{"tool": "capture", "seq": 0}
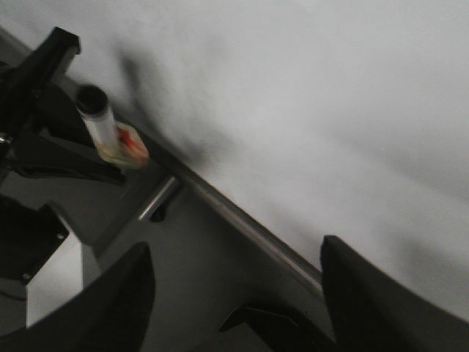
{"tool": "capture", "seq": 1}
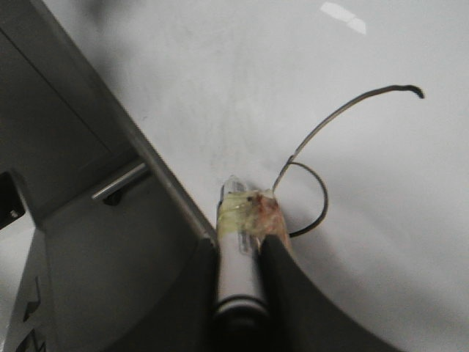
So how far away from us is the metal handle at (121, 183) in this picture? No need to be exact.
134 cm
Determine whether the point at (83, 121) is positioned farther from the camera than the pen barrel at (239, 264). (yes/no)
Yes
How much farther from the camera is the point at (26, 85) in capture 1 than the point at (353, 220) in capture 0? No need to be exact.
81 cm
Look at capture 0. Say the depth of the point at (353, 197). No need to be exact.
20 cm
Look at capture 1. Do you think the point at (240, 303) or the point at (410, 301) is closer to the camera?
The point at (240, 303)
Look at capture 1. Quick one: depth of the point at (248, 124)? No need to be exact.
24 cm
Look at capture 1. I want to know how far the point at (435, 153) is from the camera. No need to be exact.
16 cm
